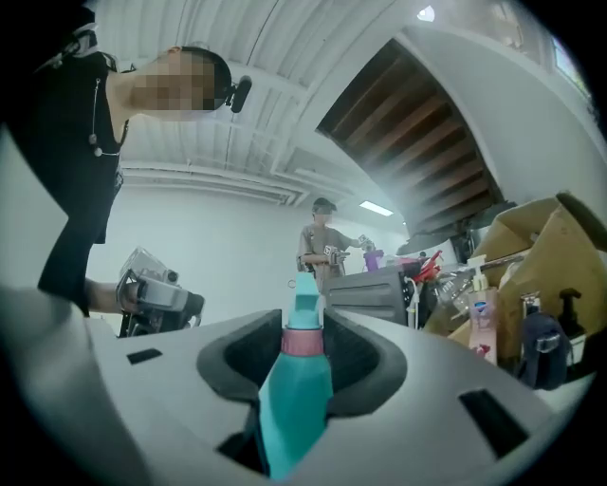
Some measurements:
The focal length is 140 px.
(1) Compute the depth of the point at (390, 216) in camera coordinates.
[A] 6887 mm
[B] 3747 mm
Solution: [B] 3747 mm
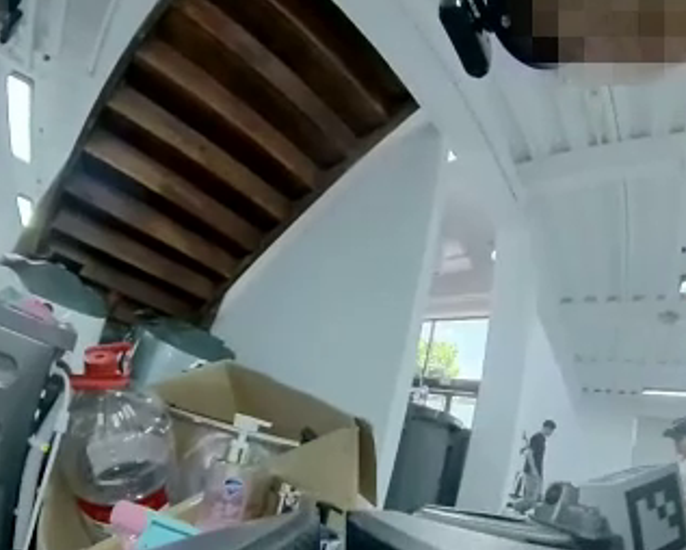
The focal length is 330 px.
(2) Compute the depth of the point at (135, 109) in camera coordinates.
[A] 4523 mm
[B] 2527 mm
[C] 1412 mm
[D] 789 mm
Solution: [C] 1412 mm
